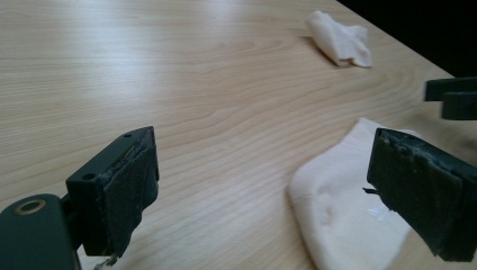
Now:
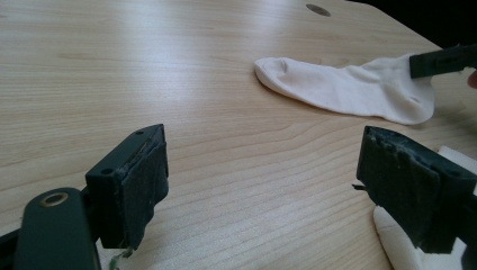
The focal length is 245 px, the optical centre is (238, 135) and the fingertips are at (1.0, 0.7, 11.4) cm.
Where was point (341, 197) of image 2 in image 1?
[260, 176]
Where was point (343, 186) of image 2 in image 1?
[264, 165]
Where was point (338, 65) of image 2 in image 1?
[270, 48]
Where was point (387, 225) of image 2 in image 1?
[298, 197]
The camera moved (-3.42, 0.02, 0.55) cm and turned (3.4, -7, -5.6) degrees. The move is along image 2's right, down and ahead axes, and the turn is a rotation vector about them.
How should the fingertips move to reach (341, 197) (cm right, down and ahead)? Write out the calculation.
In image 1: (260, 176)
Lens distortion: small
Without the rotation = (260, 176) rotated by (-3.4, 7, 5.6) degrees = (286, 195)
Disparity in x = 286 - 341 = -55 px
Pixels from centre = 286 - 238 = 48 px
Depth = (focal length * move right - pixels from centre * move ahead) / disparity = (245 * (-3.42) - 48 * 0.55) / (-55) = (-837.9 - 26.4) / (-55) = -864.3 / (-55) = 15.7 cm
Right of the camera = (x - centre x) * depth / focal length = (341 - 238) * 15.7 / 245 = 6.6 cm
Down from the camera = (y - centre y) * depth / focal length = (197 - 135) * 15.7 / 245 = 4.0 cm
From the fingertips = (right, down, depth) - fingertips = (6.6, 4.0, 15.7) - (1.0, 0.7, 11.4) = (5.6, 3.3, 4.3) cm
Between the fingers? no
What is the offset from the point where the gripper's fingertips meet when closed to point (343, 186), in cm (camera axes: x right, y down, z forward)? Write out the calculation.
In image 1: (264, 165)
Lens distortion: small
Without the rotation = (264, 165) rotated by (-3.4, 7, 5.6) degrees = (291, 185)
Disparity in x = 291 - 343 = -52 px
Pixels from centre = 291 - 238 = 53 px
Depth = (focal length * move right - pixels from centre * move ahead) / disparity = (245 * (-3.42) - 53 * 0.55) / (-52) = (-837.9 - 29.15) / (-52) = -867.05 / (-52) = 16.7 cm
Right of the camera = (x - centre x) * depth / focal length = (343 - 238) * 16.7 / 245 = 7.2 cm
Down from the camera = (y - centre y) * depth / focal length = (186 - 135) * 16.7 / 245 = 3.5 cm
From the fingertips = (right, down, depth) - fingertips = (7.2, 3.5, 16.7) - (1.0, 0.7, 11.4) = (6.2, 2.8, 5.3) cm
Between the fingers? no
